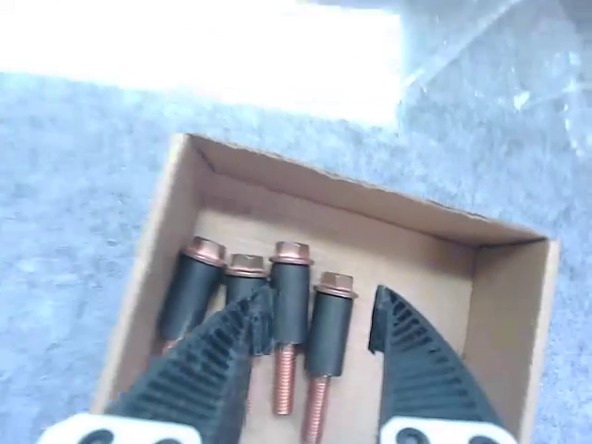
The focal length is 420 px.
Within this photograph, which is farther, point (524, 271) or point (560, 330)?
point (560, 330)

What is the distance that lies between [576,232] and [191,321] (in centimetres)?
19.8

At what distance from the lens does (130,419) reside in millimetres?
74

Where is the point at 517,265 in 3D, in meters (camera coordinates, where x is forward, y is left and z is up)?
(0.181, -0.091, -0.019)

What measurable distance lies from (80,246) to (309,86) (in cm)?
13.3

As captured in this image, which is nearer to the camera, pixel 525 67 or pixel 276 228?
pixel 276 228

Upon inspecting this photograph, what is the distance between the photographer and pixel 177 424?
0.076 metres

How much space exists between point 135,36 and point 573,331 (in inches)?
10.37

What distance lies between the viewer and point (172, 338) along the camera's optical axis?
0.566ft

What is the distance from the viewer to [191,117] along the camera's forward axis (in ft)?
0.665

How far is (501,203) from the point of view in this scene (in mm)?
215

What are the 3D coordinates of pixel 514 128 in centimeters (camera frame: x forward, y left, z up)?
(22.0, -10.9, 5.0)

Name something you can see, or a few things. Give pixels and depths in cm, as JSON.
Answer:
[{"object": "open brown cardboard box", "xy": [504, 288], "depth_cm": 18.6}]

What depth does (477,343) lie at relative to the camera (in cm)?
19.5

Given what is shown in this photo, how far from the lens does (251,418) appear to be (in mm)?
189

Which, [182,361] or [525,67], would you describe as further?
[525,67]

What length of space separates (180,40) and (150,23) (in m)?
0.017

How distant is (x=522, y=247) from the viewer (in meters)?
0.180
